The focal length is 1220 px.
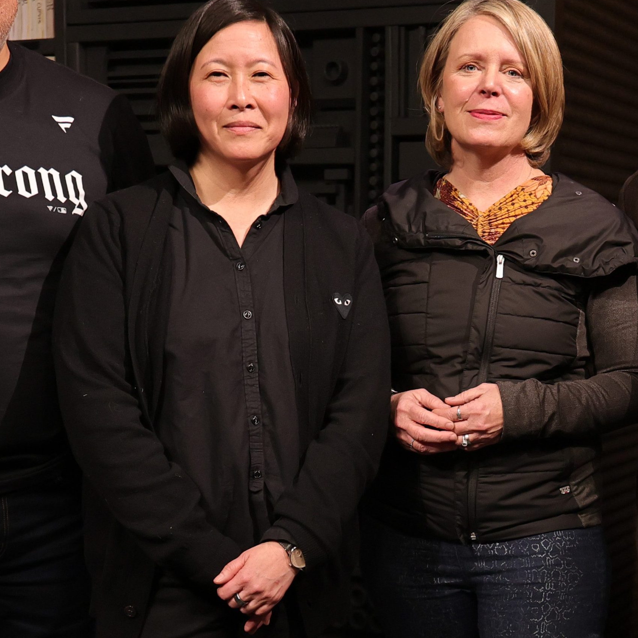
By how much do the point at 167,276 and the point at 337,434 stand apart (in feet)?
1.20

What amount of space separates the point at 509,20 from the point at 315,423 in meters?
0.76

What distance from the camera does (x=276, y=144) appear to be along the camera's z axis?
2.02 metres

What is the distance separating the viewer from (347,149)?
316 centimetres

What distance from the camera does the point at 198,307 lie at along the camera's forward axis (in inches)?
75.5

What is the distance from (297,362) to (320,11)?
149cm

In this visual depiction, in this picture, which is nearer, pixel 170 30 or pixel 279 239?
pixel 279 239

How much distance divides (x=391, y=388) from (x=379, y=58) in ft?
4.34

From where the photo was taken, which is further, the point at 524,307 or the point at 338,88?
the point at 338,88

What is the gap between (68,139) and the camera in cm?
222

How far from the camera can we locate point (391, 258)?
7.11 ft

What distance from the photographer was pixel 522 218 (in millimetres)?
2052

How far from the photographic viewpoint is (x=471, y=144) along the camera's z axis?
2099 millimetres

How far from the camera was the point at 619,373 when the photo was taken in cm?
204

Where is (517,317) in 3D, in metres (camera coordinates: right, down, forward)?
(0.33, 0.00, 2.02)

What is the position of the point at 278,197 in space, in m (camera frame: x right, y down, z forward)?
(-0.07, -0.20, 2.05)

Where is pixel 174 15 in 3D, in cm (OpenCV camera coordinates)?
(-39, -82, 339)

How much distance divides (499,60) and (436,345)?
19.6 inches

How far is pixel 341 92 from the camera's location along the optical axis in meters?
3.18

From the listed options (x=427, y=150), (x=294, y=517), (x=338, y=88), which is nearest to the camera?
(x=294, y=517)

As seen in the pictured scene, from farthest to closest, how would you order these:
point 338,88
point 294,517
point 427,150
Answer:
1. point 338,88
2. point 427,150
3. point 294,517

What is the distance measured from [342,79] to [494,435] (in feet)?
4.85
